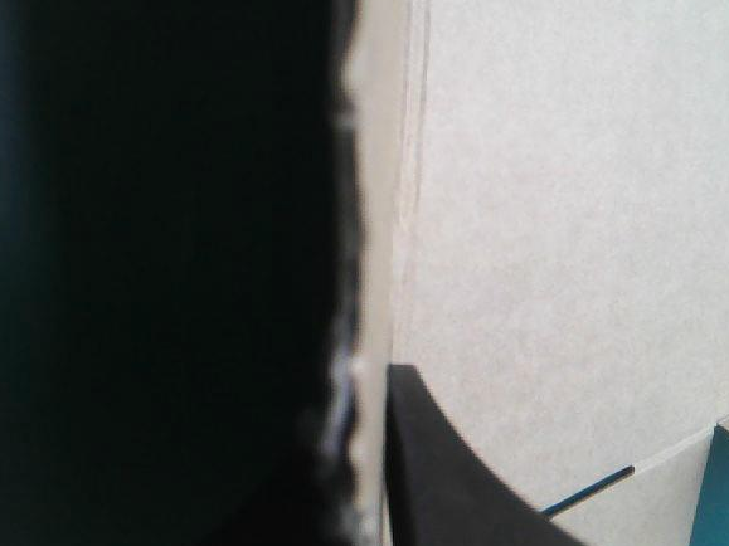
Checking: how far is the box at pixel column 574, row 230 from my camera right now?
About 0.17 metres from the camera.

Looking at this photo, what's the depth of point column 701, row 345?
About 0.24 metres.

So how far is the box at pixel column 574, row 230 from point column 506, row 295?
Looks like 0.03 metres.

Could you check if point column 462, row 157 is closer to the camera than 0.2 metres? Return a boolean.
True

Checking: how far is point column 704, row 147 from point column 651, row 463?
Looks like 0.12 metres.

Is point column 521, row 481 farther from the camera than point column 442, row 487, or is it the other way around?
Point column 521, row 481 is deeper.

